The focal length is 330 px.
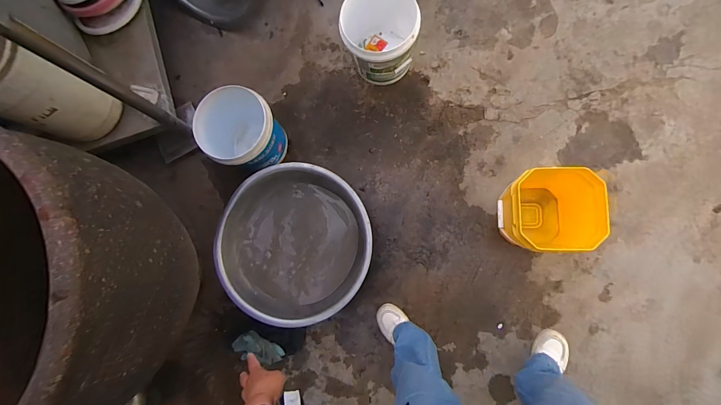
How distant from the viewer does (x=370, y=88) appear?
4.383ft

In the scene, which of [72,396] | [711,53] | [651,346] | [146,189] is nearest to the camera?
[72,396]

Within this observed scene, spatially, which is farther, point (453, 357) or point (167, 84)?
point (167, 84)

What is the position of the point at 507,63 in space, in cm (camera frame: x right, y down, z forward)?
(56.3, -53.4, 127.6)

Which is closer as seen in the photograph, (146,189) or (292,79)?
(146,189)

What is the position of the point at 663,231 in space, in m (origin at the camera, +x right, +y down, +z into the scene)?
(1.036, 0.100, 1.137)

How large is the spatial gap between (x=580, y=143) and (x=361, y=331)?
1045 millimetres

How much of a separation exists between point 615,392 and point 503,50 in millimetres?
1252

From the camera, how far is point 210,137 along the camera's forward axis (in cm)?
119.7

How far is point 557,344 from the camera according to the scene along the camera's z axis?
3.441 ft

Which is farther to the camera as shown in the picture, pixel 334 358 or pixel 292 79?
pixel 292 79

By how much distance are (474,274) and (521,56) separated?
849mm

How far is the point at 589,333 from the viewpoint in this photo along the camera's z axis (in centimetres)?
111.5

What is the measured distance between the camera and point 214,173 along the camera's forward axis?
135.4 cm

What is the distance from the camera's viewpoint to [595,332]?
1113 millimetres

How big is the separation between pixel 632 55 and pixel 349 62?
1054 mm

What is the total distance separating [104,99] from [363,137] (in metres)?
0.91

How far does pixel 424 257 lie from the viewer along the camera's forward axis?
3.991 feet

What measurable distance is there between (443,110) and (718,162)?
3.072 feet

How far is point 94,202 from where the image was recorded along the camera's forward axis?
69.5 centimetres

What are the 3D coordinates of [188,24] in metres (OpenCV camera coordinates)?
(-0.732, -0.756, 1.414)

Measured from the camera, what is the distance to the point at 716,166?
1.13 metres

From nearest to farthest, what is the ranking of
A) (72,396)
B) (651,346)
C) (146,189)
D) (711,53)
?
(72,396) < (146,189) < (651,346) < (711,53)
